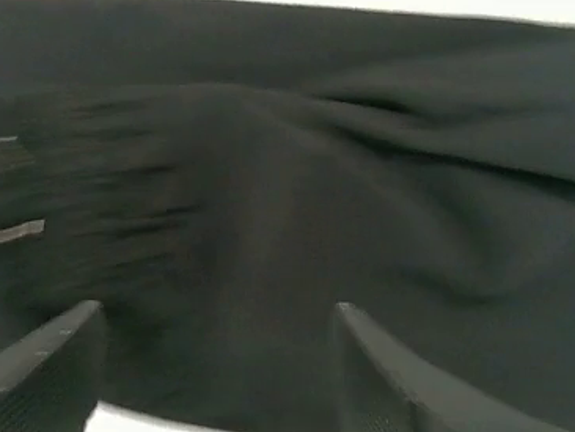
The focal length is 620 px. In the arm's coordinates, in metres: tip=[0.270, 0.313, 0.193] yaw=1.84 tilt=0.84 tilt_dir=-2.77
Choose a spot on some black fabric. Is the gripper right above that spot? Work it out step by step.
Black fabric: at (227, 168)
Spot straight below the gripper: (264, 267)
Error right in the image ≈ -0.019 m
Error up in the image ≈ 0.047 m
Image right, in the arm's axes = (cos(yaw), sin(yaw)) = (cos(1.84), sin(1.84)) = (-0.266, 0.964)
Image up, in the arm's axes = (-sin(yaw), cos(yaw)) = (-0.964, -0.266)
Move = error right × image right + error up × image up = -0.019 × (-0.266, 0.964) + 0.047 × (-0.964, -0.266) = (-0.040, -0.031) m
Goal = tip + move = (0.270, 0.313) + (-0.040, -0.031) = (0.230, 0.282) m
Distance to move = √((-0.040)² + (-0.031)²) = 0.051 m
Lined up (within 0.02 m)? 0.051 ≥ 0.02, so no
